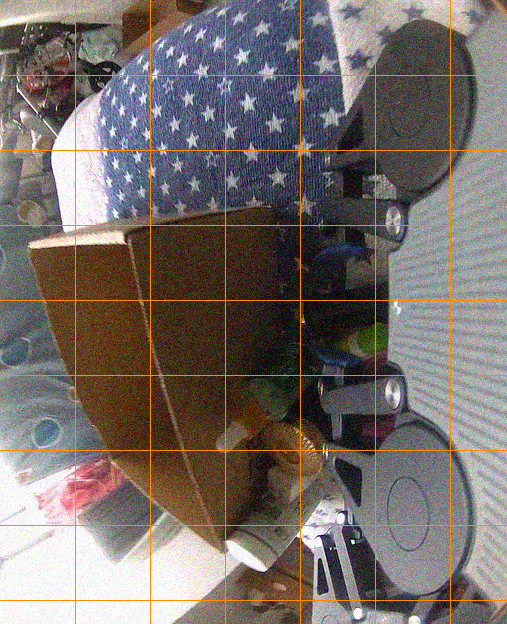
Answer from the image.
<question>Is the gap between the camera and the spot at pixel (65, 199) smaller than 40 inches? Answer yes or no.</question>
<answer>Yes.</answer>
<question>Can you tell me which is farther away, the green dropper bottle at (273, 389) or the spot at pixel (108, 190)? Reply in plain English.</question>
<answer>Comparing how far the green dropper bottle at (273, 389) and the spot at pixel (108, 190) are from the camera, the farther is the spot at pixel (108, 190).</answer>
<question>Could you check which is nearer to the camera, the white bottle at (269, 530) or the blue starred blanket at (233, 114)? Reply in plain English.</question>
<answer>Between the white bottle at (269, 530) and the blue starred blanket at (233, 114), the one more in the foreground is the blue starred blanket.</answer>
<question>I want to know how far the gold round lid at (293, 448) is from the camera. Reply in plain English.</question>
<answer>The gold round lid at (293, 448) is at a depth of 9.3 inches.</answer>
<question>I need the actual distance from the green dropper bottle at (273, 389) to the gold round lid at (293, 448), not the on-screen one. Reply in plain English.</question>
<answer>The distance of the green dropper bottle at (273, 389) from the gold round lid at (293, 448) is about 2.7 inches.</answer>
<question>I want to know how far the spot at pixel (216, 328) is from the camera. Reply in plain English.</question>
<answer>Along the camera's viewing axis, the spot at pixel (216, 328) is 7.6 inches out.</answer>
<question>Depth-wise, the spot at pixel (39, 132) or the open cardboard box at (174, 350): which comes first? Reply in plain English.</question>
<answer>Out of the spot at pixel (39, 132) and the open cardboard box at (174, 350), closest to the camera is the open cardboard box at (174, 350).</answer>
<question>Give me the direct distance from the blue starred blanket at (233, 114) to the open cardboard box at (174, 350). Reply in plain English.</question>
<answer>The distance from the blue starred blanket at (233, 114) to the open cardboard box at (174, 350) is 7.6 inches.</answer>
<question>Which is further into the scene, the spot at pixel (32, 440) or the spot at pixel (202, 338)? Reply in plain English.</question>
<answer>Measured from the camera, the farther of the spot at pixel (32, 440) and the spot at pixel (202, 338) is the spot at pixel (32, 440).</answer>
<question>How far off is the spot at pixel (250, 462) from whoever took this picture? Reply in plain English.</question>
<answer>The spot at pixel (250, 462) has a depth from the camera of 10.4 inches.</answer>
